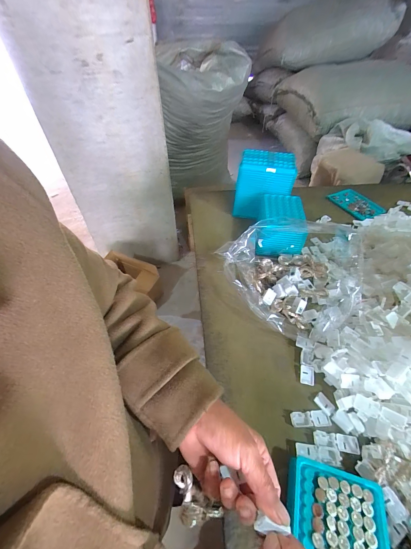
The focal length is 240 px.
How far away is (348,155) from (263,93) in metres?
1.325

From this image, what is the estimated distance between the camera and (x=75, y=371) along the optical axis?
0.178m

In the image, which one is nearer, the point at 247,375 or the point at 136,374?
the point at 136,374

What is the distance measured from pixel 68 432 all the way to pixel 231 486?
146 millimetres

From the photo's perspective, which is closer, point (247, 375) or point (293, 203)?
point (247, 375)

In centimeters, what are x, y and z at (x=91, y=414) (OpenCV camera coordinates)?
(-8.7, 10.6, 18.2)

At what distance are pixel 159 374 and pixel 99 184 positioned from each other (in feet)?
3.279

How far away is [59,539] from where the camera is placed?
16.5 cm

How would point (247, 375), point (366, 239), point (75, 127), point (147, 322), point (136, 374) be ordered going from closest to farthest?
point (136, 374) → point (147, 322) → point (247, 375) → point (366, 239) → point (75, 127)

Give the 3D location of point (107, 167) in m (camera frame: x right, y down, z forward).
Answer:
(-0.397, -0.434, 0.971)

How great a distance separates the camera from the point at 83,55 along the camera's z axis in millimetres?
705

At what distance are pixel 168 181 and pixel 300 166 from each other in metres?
1.471

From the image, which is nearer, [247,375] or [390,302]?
[247,375]

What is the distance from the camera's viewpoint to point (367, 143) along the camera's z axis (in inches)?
57.72

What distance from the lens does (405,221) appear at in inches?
19.47

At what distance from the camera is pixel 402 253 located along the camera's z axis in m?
0.448

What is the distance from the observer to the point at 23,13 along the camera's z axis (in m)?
0.621

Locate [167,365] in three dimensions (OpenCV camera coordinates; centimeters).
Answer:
(-4.2, 10.0, 26.3)

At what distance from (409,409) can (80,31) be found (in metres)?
1.111

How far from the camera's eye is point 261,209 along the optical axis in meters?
0.596

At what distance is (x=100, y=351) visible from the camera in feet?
0.613

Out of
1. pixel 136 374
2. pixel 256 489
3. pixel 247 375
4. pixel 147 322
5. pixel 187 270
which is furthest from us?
pixel 187 270

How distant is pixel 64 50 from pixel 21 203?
2.804 feet
